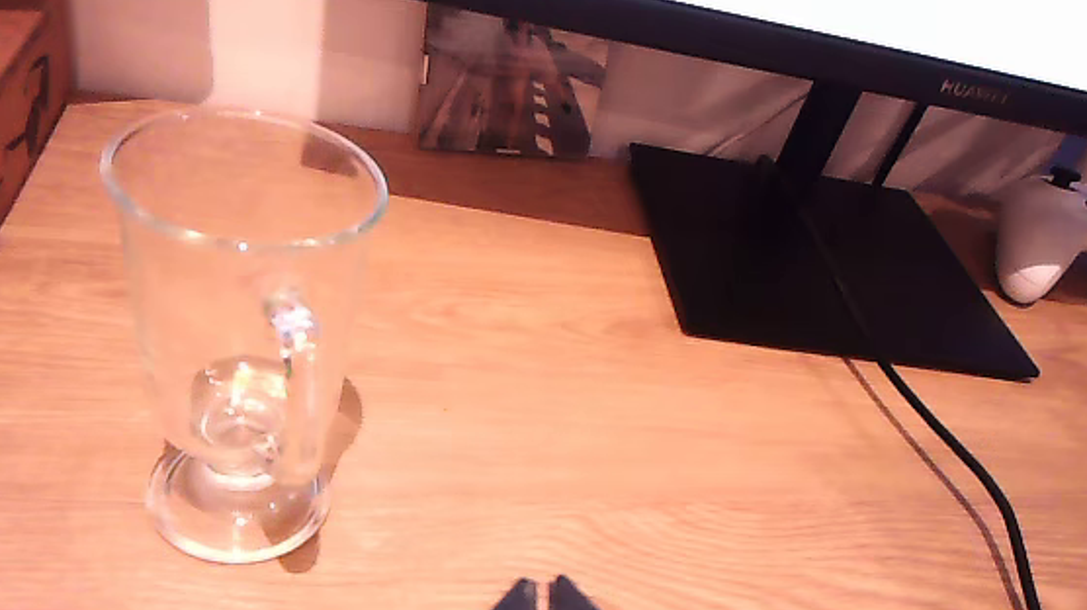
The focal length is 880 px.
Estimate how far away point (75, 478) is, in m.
0.269
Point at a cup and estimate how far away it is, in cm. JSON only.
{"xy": [247, 333], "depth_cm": 19.8}
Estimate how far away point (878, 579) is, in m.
0.314
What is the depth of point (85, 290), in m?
0.336
